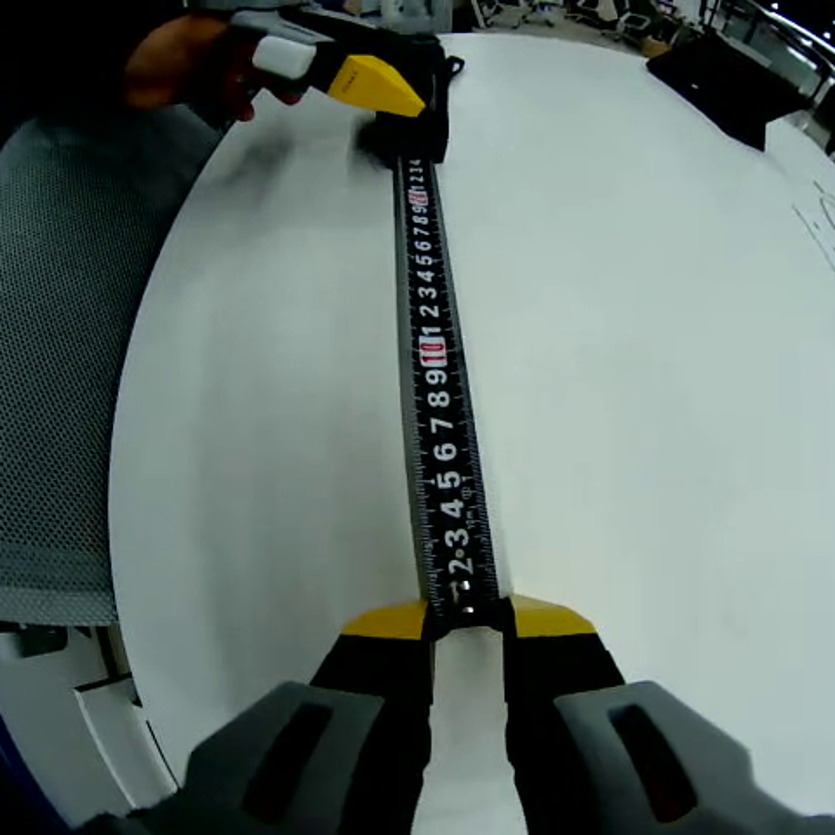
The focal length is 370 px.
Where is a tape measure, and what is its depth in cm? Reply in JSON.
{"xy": [439, 434], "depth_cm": 12.8}
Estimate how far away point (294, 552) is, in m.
0.129
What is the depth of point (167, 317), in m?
0.162
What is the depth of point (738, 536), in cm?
12.9
